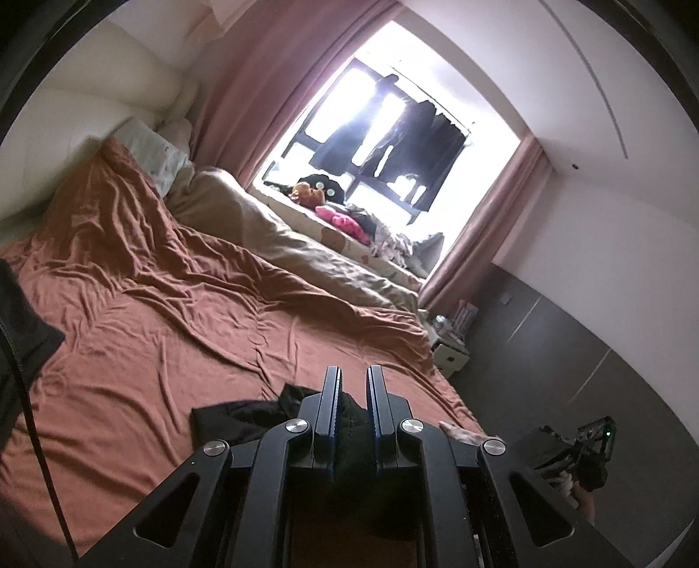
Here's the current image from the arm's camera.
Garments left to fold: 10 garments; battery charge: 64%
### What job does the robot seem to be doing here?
Handling dark clothing on a bed

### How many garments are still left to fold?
10 garments

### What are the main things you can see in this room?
Bed, bedding, pillow, curtains, window, hanging clothes, plush toys, dark cloth, nightstand

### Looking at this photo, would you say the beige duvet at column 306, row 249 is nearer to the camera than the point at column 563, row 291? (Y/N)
Y

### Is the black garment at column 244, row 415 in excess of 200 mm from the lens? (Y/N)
Y

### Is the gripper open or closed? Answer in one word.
Open

